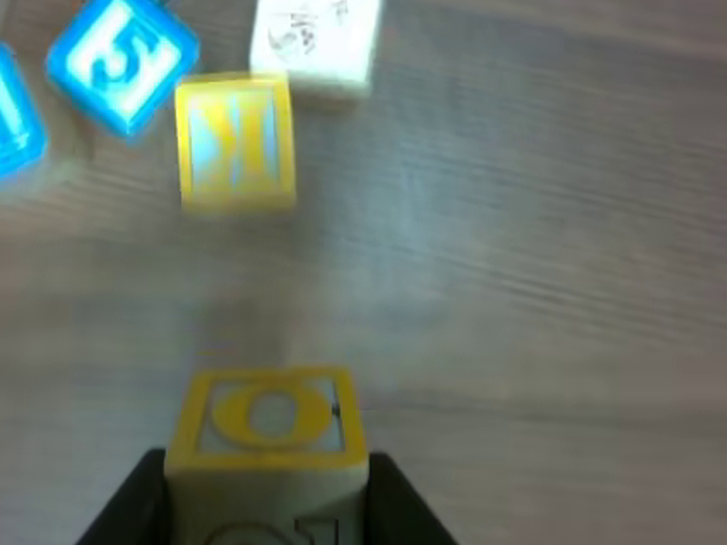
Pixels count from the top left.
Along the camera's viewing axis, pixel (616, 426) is 18.8cm out.
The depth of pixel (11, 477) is 16.3cm.
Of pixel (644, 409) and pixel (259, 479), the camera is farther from pixel (644, 409).
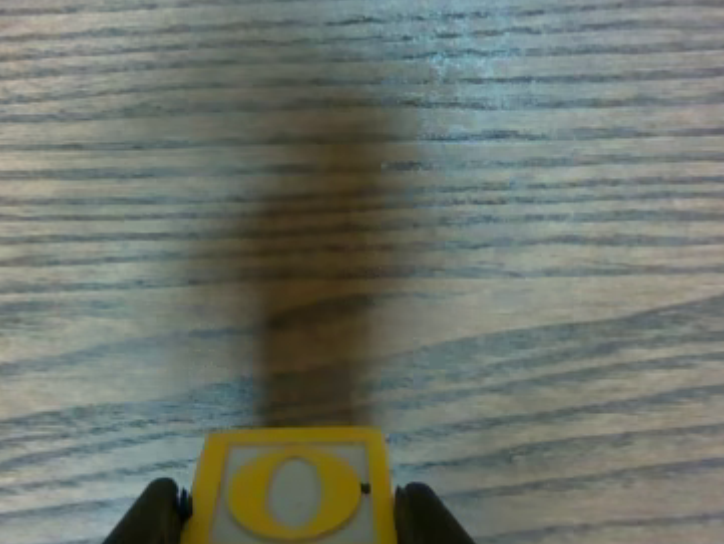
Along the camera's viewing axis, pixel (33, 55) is 11.9cm out.
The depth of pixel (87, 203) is 12.5cm.
